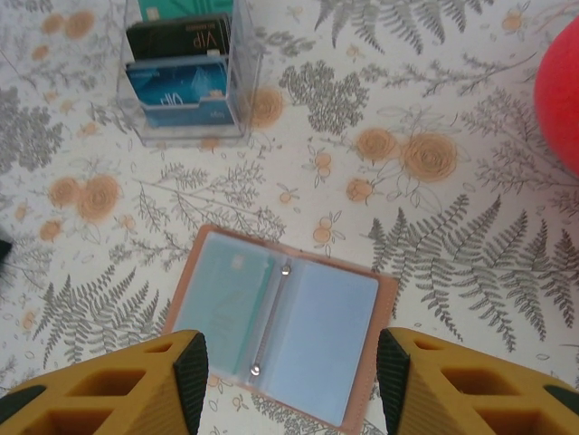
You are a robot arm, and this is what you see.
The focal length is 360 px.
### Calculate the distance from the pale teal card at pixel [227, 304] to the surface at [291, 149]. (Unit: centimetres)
Around 13.3 cm

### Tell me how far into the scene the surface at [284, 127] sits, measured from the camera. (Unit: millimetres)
Around 303 mm

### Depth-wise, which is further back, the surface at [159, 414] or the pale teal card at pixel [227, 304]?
The pale teal card at pixel [227, 304]

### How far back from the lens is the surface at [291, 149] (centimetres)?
Around 29.6 cm

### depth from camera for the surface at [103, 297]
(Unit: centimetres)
Around 30.1 cm

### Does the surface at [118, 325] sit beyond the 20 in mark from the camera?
Nope

